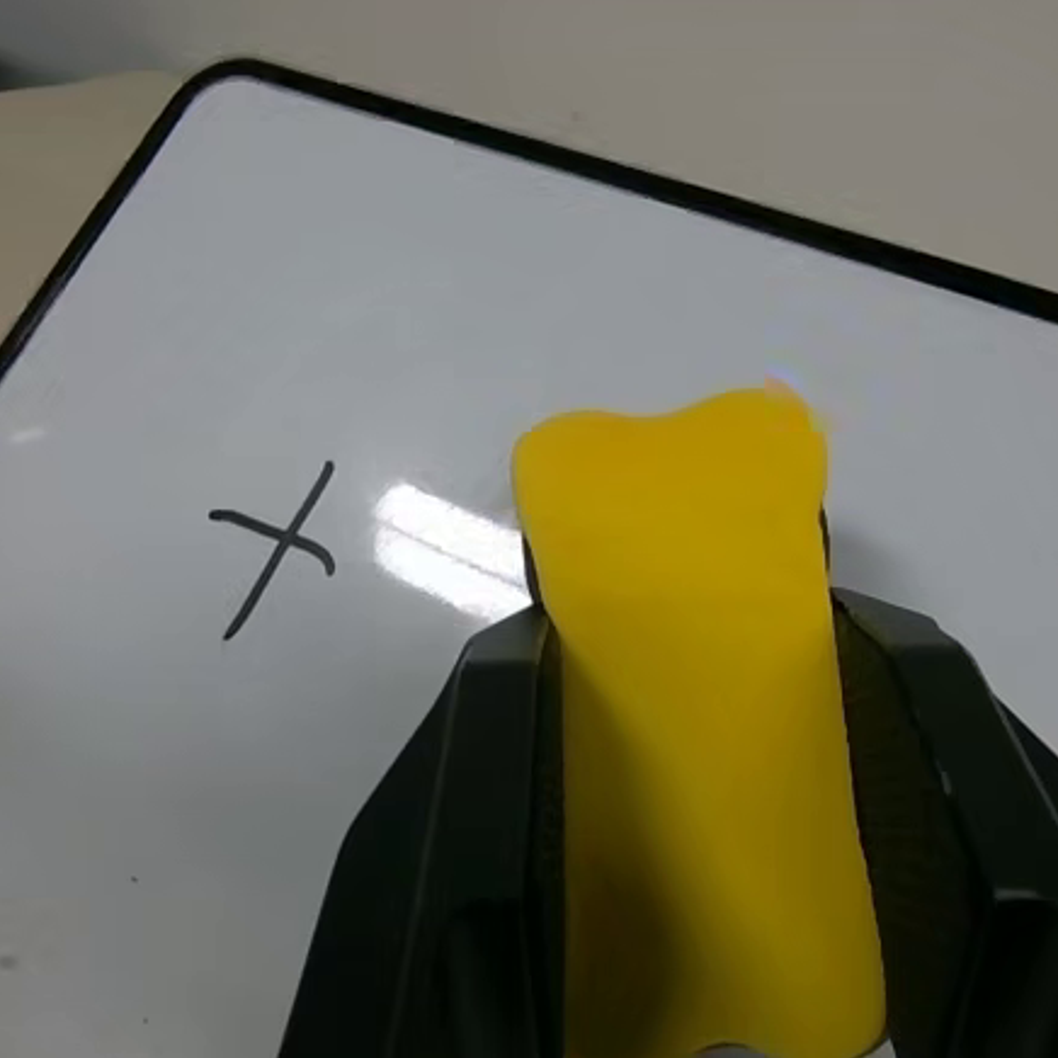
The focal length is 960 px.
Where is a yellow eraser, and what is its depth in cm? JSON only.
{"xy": [719, 906], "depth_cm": 8.7}
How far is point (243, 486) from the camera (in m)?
0.139
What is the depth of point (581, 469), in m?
0.105
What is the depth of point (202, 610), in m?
0.134
